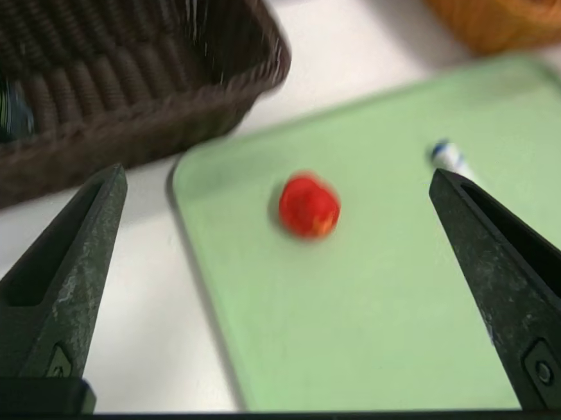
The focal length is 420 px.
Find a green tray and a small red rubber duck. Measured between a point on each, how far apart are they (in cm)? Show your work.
Green tray: pixel (352, 329), depth ≈ 28.6 cm
Small red rubber duck: pixel (309, 202), depth ≈ 30.2 cm
Offset in the image plane ≈ 9.1 cm
Depth offset = 30.2 - 28.6 = 1.6 cm
Total distance = √(offset in the image plane² + depth offset²) = √(9.1² + 1.6²) = 9.2 cm
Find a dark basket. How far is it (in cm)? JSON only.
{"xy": [135, 42], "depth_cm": 40.5}
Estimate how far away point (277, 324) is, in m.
0.288
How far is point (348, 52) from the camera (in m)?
0.426
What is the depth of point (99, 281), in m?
0.098
